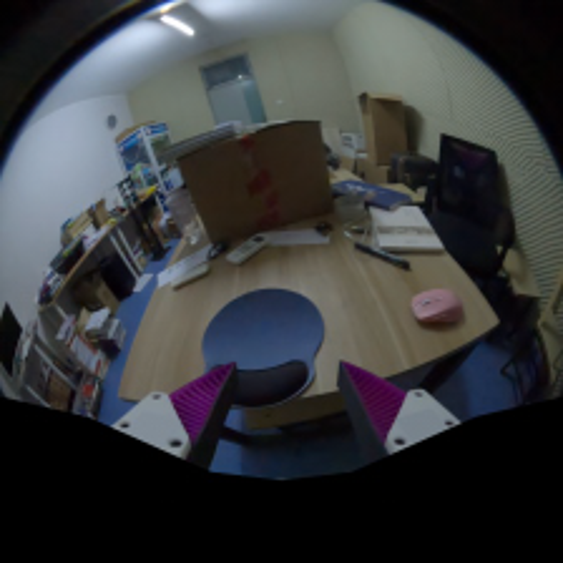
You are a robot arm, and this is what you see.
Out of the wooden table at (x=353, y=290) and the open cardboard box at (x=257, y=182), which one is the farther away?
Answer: open cardboard box
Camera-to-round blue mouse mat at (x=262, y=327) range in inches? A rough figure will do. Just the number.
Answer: 16
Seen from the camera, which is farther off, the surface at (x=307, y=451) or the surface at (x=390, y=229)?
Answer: surface at (x=307, y=451)
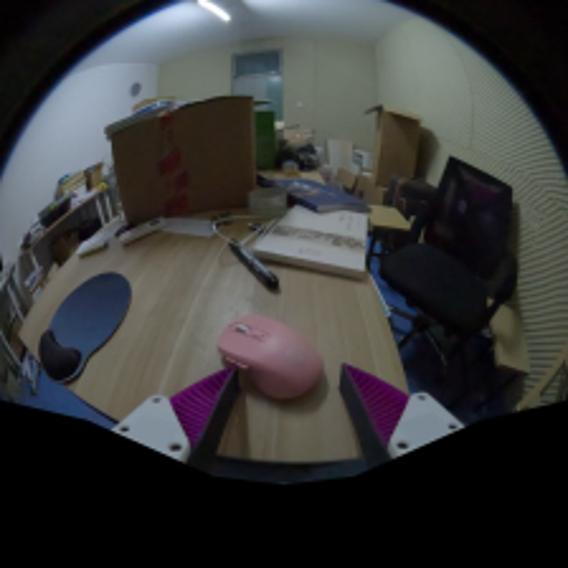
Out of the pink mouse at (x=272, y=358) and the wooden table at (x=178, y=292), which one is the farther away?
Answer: wooden table
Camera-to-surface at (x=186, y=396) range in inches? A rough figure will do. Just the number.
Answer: 4
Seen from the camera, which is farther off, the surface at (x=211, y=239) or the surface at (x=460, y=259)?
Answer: surface at (x=460, y=259)
